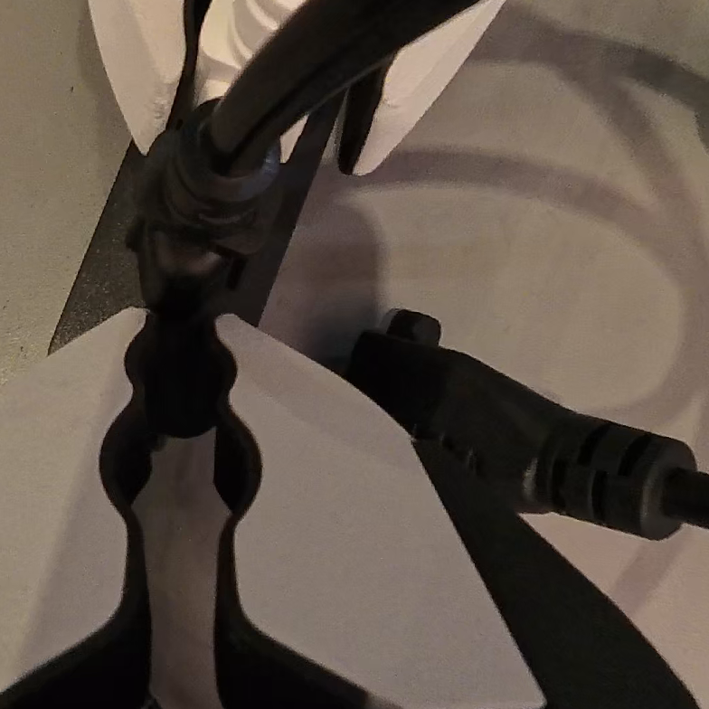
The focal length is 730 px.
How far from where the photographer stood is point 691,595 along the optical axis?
0.199 metres

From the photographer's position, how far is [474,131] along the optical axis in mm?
191

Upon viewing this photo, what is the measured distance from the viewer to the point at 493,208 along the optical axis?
0.191 m

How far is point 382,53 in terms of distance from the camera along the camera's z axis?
7.3 centimetres

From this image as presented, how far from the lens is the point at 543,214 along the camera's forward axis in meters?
0.195

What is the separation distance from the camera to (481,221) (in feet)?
0.624
